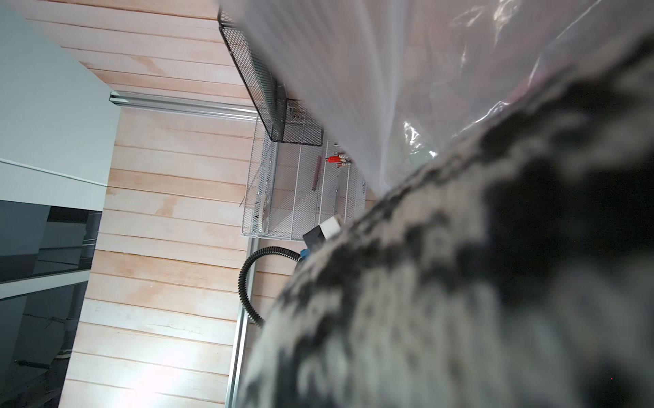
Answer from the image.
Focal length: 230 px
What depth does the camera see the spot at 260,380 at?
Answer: I'd estimate 0.074 m.
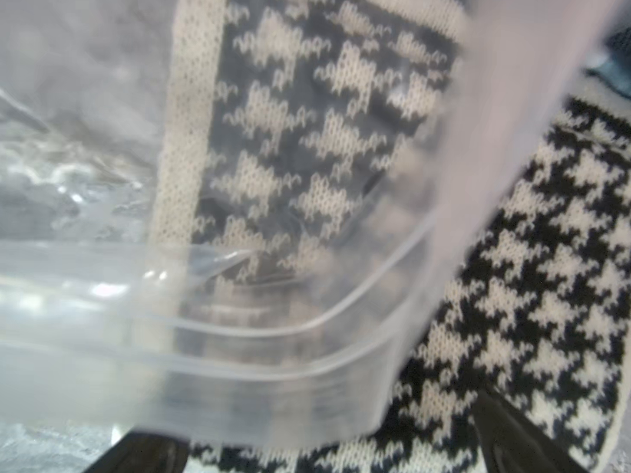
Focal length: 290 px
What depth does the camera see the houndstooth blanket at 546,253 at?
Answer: I'd estimate 0.138 m.
